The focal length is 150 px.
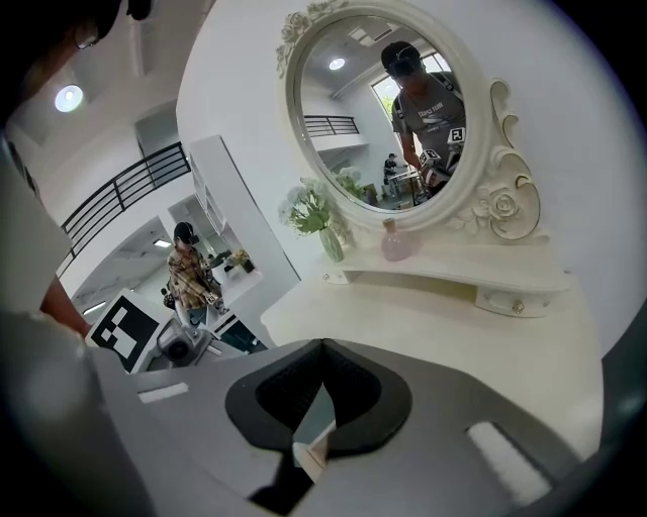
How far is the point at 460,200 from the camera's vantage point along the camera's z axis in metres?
0.248

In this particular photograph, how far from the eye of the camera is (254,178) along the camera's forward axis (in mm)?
876

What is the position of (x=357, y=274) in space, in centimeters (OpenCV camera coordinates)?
(12.7, 4.5, 57.2)

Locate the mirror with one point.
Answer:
(389,112)

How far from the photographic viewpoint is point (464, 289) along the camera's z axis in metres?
0.300

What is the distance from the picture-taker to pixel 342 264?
0.524m

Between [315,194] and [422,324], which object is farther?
[315,194]

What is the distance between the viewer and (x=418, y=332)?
0.284m

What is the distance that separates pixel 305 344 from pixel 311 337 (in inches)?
13.93

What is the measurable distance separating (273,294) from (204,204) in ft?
4.055

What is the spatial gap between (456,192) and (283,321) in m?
0.637

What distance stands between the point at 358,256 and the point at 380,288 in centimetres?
12.7

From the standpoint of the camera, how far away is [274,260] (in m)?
1.191

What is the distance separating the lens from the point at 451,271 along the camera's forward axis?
262 millimetres

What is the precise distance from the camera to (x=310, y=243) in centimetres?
88.0

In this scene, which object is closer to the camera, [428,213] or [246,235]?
[428,213]

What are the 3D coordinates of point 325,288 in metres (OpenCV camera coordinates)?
(0.004, 0.105, 0.610)
